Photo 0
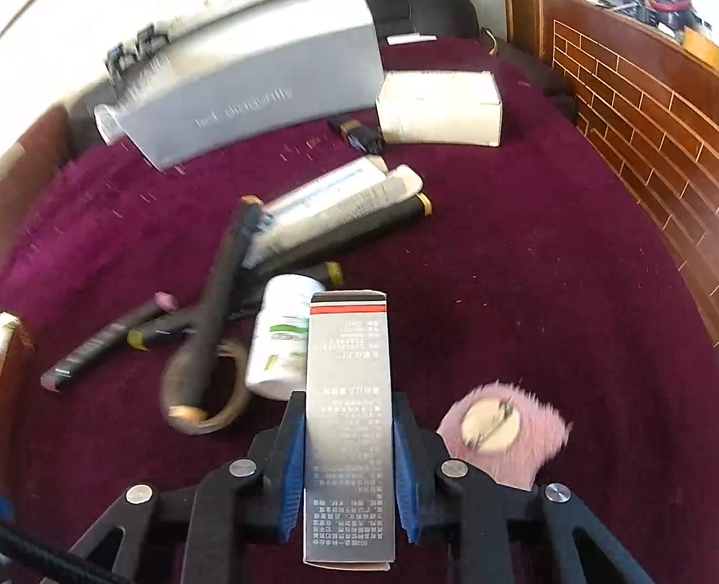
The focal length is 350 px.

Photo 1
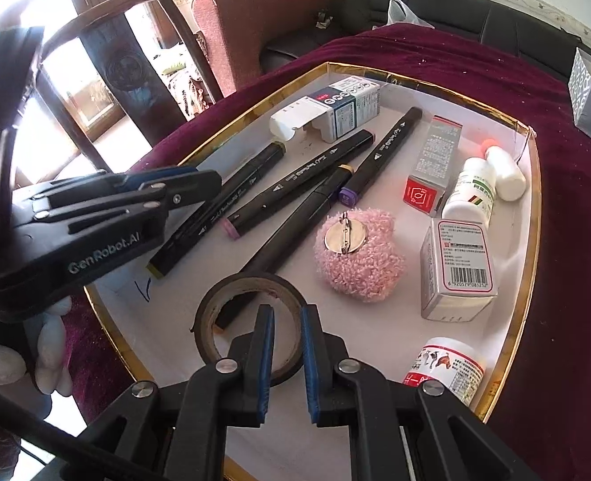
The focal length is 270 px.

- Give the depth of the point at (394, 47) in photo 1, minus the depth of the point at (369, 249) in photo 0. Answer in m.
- 0.146m
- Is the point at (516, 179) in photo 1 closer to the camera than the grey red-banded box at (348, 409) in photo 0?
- no
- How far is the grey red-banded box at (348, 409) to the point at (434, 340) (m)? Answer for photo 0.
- 0.083m
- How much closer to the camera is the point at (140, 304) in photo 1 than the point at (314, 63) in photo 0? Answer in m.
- 0.103m
